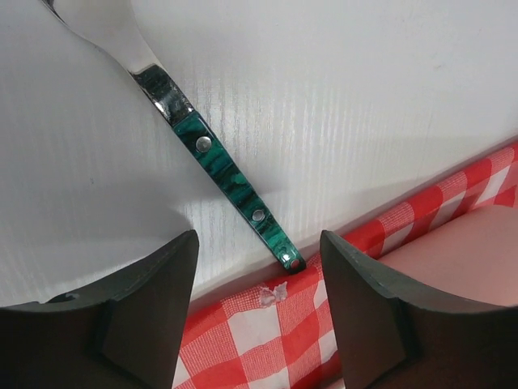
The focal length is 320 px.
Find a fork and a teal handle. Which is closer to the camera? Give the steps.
Fork: at (103, 22), depth ≈ 9.9 cm
Teal handle: at (195, 133), depth ≈ 12.6 cm
Depths: 9.9 < 12.6
Closer: fork
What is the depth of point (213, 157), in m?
0.133
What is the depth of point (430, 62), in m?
0.166
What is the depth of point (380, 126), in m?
0.170
